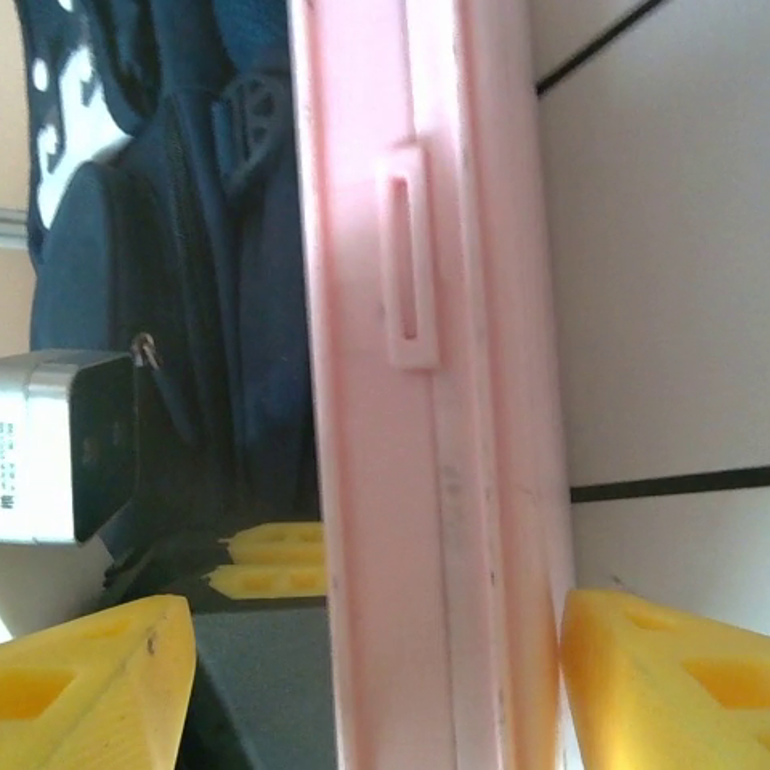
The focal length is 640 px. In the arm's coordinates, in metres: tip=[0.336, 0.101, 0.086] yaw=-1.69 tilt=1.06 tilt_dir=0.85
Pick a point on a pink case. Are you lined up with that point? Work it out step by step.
Pink case: at (446, 496)
Where the gripper would land, going straight down: (664, 559)
Offset right in the image ≈ 0.019 m, ignoring height (the point only appears left of the landing spot because of the viewpoint)
Offset up in the image ≈ 0.021 m
Image right, in the arm's axes = (cos(yaw), sin(yaw)) = (cos(-1.69), sin(-1.69)) = (-0.119, -0.993)
Image up, in the arm's axes = (-sin(yaw), cos(yaw)) = (0.993, -0.119)
Move = offset right * image right + offset up * image up = 0.019 * (-0.119, -0.993) + 0.021 * (0.993, -0.119) = (0.019, -0.021) m
Goal = tip + move = (0.336, 0.101) + (0.019, -0.021) = (0.355, 0.080) m
Distance to move = sqrt(0.019^2 + (-0.021)^2) = 0.028 m
Lined up (within 0.02 m)? 0.028 >= 0.02, so no
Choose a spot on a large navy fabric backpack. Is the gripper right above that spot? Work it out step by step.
Large navy fabric backpack: at (164, 231)
Where the gripper would land, going straight down: (664, 559)
Offset right in the image ≈ -0.145 m
Offset up in the image ≈ 0.100 m
Image right, in the arm's axes = (cos(yaw), sin(yaw)) = (cos(-1.69), sin(-1.69)) = (-0.119, -0.993)
Image up, in the arm's axes = (-sin(yaw), cos(yaw)) = (0.993, -0.119)
Move = offset right * image right + offset up * image up = -0.145 * (-0.119, -0.993) + 0.100 * (0.993, -0.119) = (0.117, 0.132) m
Goal = tip + move = (0.336, 0.101) + (0.117, 0.132) = (0.453, 0.233) m
Distance to move = sqrt(0.117^2 + 0.132^2) = 0.176 m
Lined up (within 0.02 m)? 0.176 >= 0.02, so no
